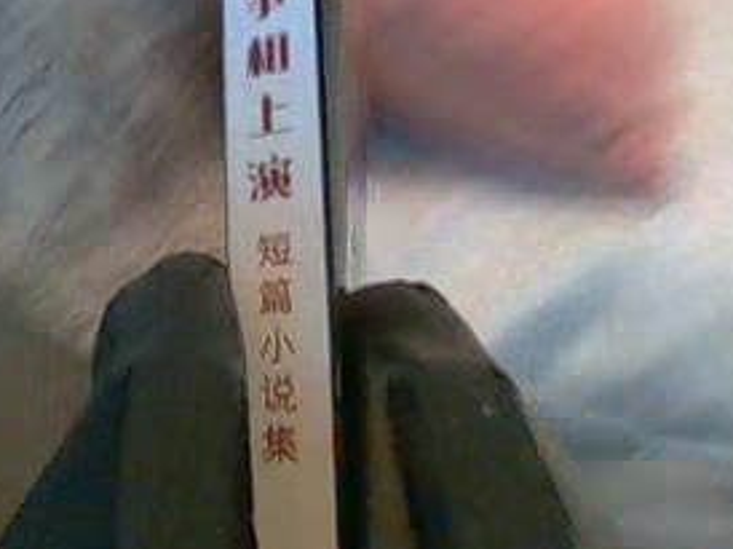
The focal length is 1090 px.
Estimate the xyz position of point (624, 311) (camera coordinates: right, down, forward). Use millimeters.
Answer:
(113, 16, 509)

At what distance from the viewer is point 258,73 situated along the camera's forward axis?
8.4 centimetres

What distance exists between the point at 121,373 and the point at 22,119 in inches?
13.51

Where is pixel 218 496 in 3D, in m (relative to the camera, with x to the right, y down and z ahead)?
(-0.009, 0.013, 0.066)

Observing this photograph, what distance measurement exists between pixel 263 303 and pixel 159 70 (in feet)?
1.405

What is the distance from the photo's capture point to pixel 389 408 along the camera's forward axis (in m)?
0.074

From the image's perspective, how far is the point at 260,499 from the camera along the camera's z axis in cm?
7.9

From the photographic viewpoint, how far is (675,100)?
0.561 metres

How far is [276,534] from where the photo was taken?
7.9cm

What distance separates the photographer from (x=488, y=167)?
1.745 ft

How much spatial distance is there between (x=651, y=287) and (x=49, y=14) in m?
0.290

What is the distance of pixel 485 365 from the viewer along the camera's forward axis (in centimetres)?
7.8

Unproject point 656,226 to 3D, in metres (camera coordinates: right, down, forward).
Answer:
(0.131, -0.023, 0.525)

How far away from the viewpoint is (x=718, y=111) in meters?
0.584

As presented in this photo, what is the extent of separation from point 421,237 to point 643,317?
0.104 m

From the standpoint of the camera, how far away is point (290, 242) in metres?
0.082
